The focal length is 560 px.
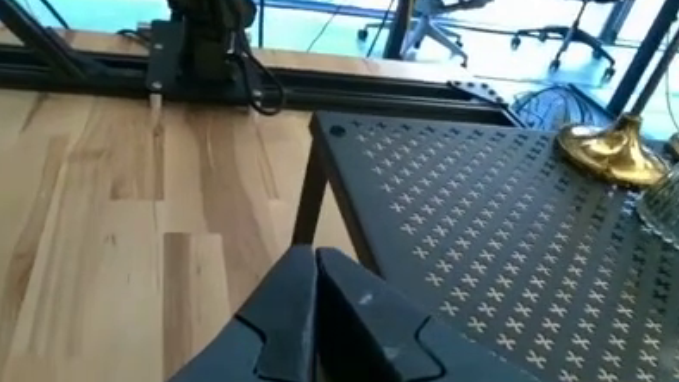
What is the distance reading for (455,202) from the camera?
289 millimetres

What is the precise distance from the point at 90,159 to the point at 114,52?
0.770ft

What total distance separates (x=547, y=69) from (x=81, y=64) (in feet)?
11.69

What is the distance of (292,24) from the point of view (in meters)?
3.32

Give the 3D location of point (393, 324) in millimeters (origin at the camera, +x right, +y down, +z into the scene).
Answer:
(7, 17, 74)

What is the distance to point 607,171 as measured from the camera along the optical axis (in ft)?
1.14

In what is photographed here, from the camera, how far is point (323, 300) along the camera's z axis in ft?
0.28

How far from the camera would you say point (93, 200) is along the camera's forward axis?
0.43 m

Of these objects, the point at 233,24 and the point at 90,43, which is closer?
the point at 233,24

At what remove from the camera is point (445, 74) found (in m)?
0.81

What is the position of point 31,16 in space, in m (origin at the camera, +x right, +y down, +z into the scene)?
(-0.310, -0.177, 0.520)

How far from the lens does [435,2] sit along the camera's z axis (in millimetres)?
3283

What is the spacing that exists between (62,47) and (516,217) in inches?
19.00

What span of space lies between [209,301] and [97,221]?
11.7cm

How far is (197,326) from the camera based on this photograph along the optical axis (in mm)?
354

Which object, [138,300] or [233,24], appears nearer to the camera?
[138,300]

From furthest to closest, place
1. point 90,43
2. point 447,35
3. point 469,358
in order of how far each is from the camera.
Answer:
1. point 447,35
2. point 90,43
3. point 469,358

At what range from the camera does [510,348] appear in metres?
0.21

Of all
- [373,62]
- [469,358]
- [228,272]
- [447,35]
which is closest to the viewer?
[469,358]

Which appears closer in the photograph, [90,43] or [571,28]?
[90,43]

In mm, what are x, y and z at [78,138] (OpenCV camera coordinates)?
(-246, -49, 495)

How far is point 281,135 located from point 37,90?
0.26 metres

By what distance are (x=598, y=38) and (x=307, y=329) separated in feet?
13.64
